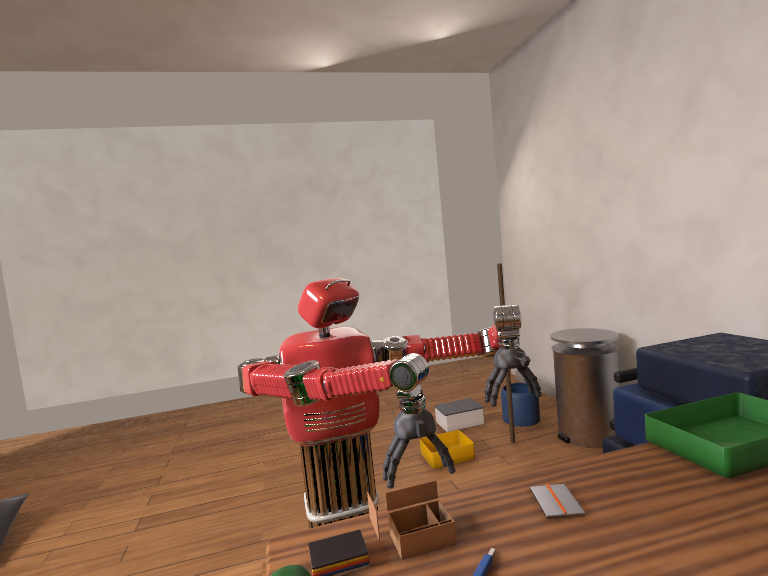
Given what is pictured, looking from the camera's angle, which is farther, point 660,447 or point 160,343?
point 160,343

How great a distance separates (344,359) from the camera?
4.816 feet

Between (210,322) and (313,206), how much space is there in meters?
1.941

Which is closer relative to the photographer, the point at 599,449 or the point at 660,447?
the point at 660,447

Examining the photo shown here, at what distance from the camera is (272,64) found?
3.633 metres

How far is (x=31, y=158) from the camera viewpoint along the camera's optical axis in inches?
191.01

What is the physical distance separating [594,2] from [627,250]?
167.0 centimetres

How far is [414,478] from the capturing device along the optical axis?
8.901 feet

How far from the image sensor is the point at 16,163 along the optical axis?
4819 mm

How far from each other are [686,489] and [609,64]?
8.870 feet

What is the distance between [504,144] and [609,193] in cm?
143.5

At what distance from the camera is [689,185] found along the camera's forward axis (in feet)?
8.023

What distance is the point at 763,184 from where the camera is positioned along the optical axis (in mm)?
2088

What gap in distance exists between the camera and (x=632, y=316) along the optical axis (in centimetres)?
294.4

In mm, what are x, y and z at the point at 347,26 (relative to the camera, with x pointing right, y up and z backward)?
(-261, 1867, -3141)

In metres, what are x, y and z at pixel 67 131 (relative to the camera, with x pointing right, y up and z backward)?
(-3.542, 1.751, -4.923)

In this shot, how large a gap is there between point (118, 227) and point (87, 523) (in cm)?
354.7

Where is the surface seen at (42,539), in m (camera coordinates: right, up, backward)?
(-1.913, -1.409, -2.464)

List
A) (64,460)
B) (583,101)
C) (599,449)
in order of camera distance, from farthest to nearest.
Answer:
(64,460) > (583,101) > (599,449)

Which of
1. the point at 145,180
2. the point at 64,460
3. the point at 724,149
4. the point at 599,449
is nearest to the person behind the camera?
the point at 724,149

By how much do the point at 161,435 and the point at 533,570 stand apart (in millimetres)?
3722

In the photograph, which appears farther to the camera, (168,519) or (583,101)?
(583,101)

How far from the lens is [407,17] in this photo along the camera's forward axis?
10.171ft
